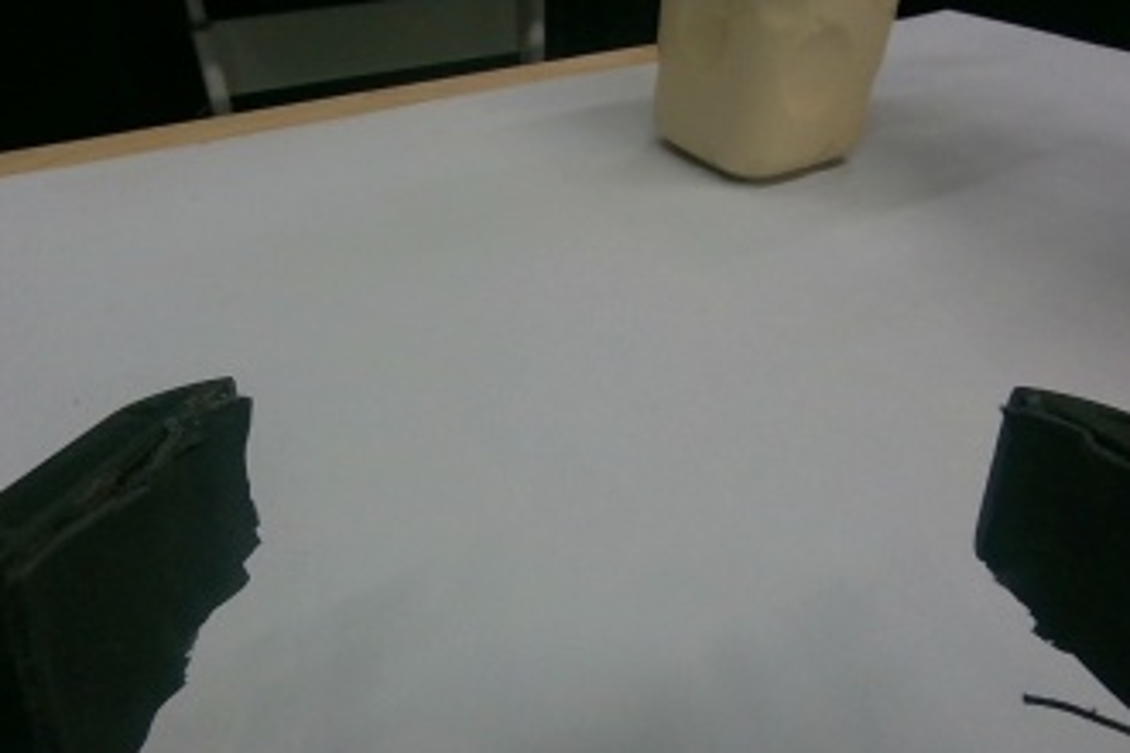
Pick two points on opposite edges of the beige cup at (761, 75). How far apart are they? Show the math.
True span ≈ 9.7 cm
Opposite edges: (659, 75), (874, 75)
Span in pixels = 874 − 659 = 215 px
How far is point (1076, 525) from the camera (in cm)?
7.5
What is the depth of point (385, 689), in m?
0.154
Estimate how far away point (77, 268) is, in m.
0.284
